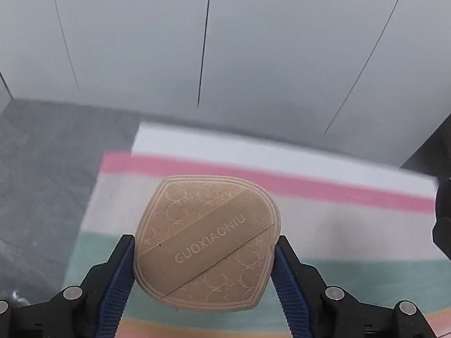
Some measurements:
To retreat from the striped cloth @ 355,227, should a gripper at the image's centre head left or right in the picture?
Left.
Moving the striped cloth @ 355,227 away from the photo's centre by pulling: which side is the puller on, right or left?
Right.
